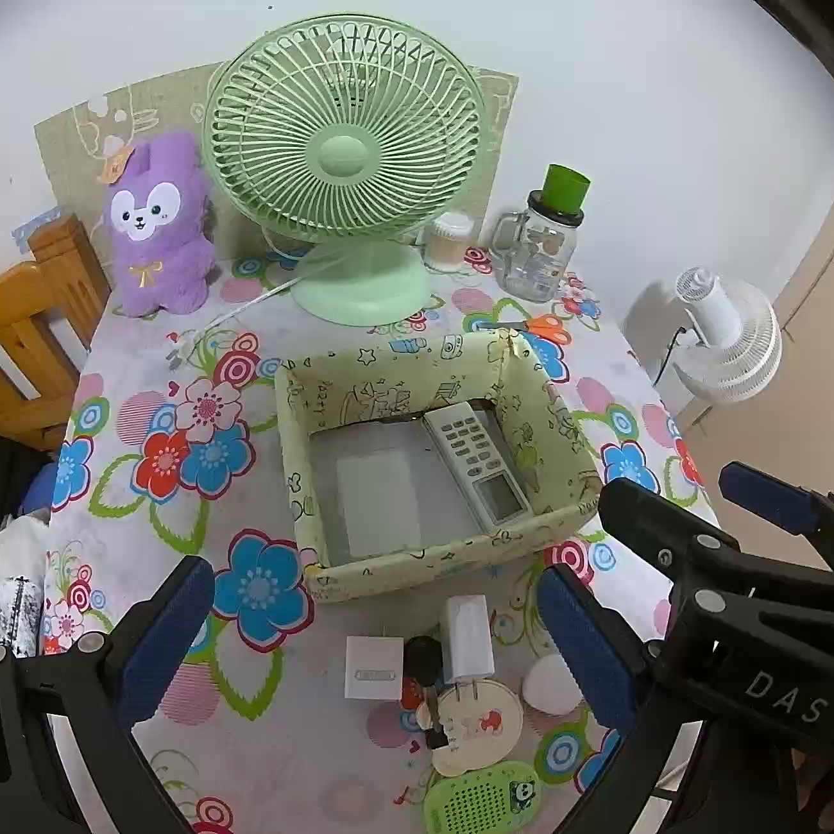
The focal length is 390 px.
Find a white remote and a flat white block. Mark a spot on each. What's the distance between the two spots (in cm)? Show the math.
White remote: at (475, 458), depth ≈ 31.2 cm
Flat white block: at (378, 501), depth ≈ 27.7 cm
Offset across the image ≈ 8.4 cm
Depth offset = 31.2 - 27.7 = 3.5 cm
Straight-line distance = sqrt(offset across the image^2 + depth offset^2) = sqrt(8.4^2 + 3.5^2) = 9.1 cm
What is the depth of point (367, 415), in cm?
32.4
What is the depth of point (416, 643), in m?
0.262
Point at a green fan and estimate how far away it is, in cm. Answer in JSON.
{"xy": [343, 154], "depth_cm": 21.5}
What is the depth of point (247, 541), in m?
0.296
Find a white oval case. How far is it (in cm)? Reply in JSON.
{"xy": [549, 686], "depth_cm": 23.4}
